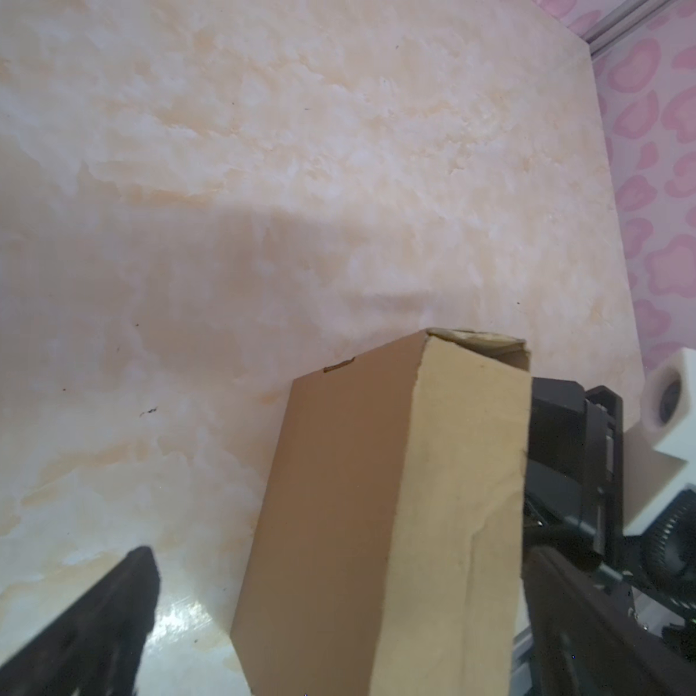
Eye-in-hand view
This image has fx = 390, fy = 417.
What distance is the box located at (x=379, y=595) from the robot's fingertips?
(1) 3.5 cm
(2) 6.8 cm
(1)
